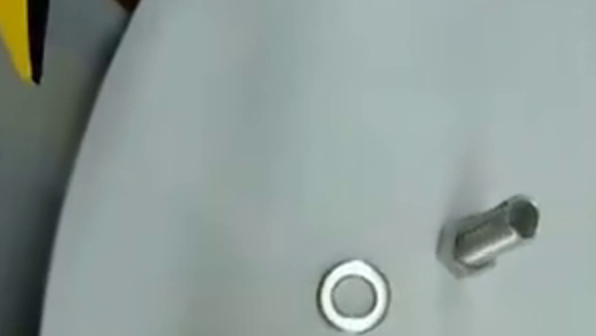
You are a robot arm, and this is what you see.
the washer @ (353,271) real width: 3.5 centimeters
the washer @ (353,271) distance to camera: 21.0 centimeters
